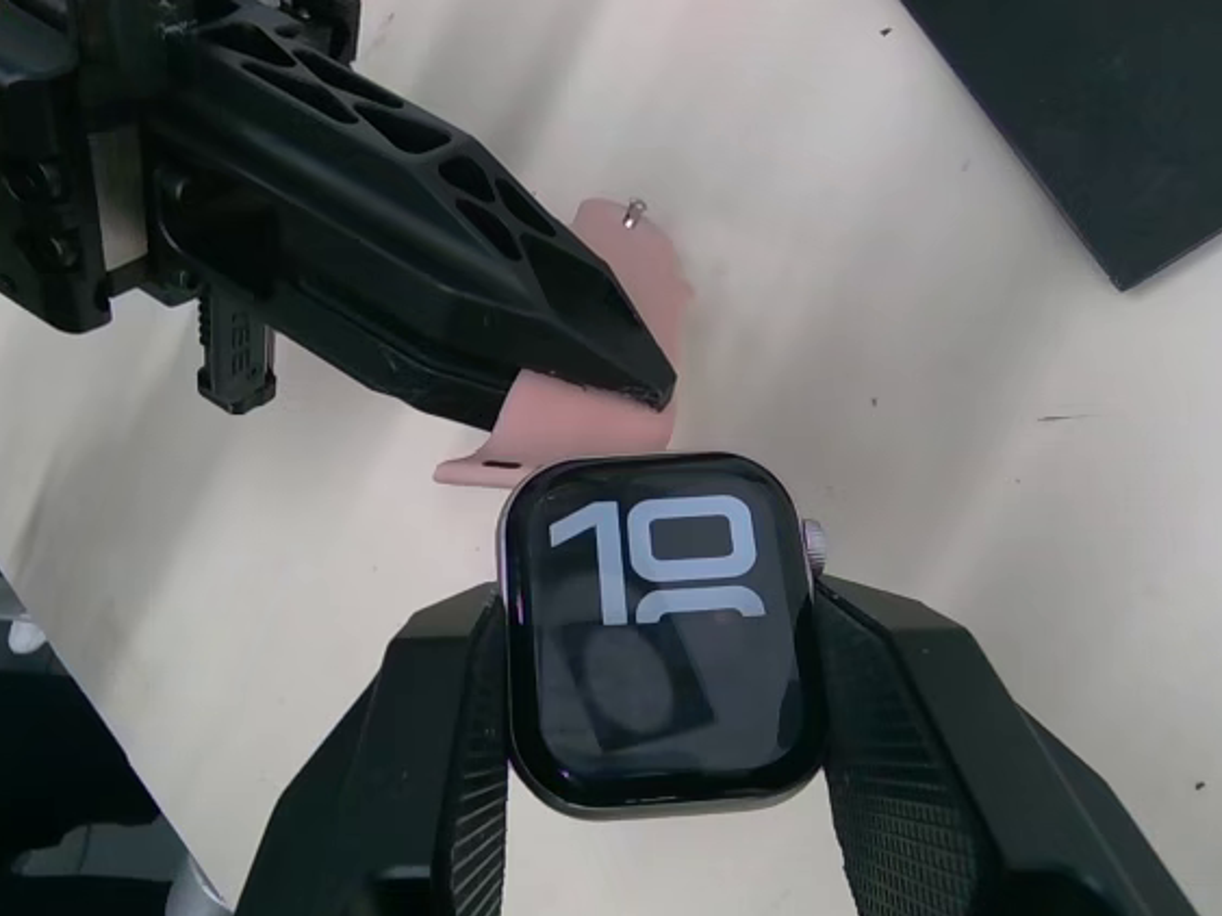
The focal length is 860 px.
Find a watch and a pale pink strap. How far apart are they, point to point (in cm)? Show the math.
Watch: at (658, 576), depth ≈ 9.7 cm
Pale pink strap: at (552, 422), depth ≈ 11.5 cm
Offset in the image plane ≈ 2.3 cm
Depth offset = 11.5 - 9.7 = 1.8 cm
Distance = sqrt(offset in the image plane^2 + depth offset^2) = sqrt(2.3^2 + 1.8^2) = 2.9 cm
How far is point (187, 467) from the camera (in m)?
0.271
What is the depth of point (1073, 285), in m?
0.147
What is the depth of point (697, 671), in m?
0.093
